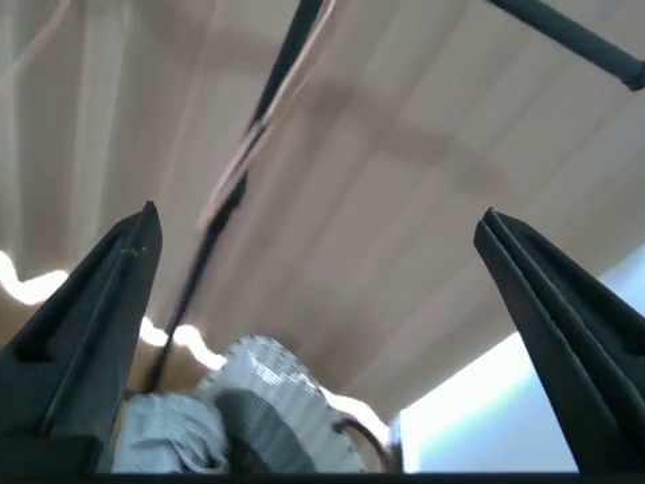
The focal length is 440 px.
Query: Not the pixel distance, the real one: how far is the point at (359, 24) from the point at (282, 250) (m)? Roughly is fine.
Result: Roughly 0.51 m.
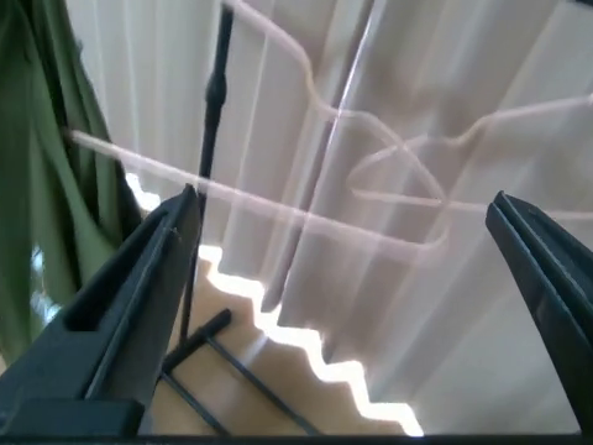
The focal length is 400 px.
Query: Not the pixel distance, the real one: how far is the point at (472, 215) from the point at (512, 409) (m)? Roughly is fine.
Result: Roughly 0.52 m.
